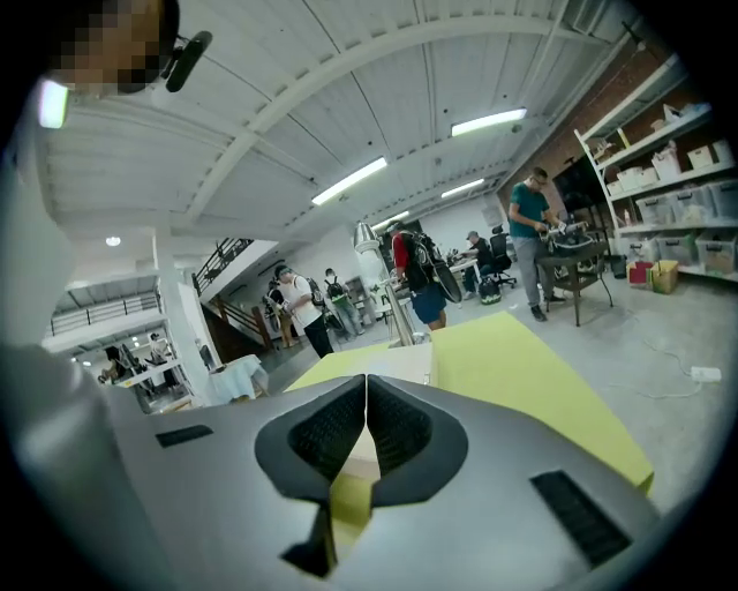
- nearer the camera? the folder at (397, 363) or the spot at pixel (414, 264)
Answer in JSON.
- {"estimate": "folder at (397, 363)"}
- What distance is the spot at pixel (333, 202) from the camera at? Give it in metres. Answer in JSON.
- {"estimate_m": 3.319}
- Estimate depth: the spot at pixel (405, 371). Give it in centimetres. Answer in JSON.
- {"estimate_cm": 34.7}
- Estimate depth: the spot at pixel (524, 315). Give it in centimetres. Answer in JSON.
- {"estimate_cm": 169.5}
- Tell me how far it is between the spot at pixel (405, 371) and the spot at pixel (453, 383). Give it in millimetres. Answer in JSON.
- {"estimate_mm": 110}
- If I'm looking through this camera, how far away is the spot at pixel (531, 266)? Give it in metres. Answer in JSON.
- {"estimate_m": 1.461}
